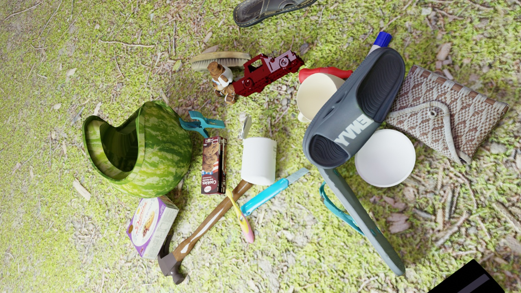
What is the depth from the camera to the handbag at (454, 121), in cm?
67.8
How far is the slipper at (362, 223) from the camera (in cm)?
69.6
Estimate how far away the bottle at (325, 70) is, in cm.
82.2
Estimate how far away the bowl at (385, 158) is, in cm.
71.0
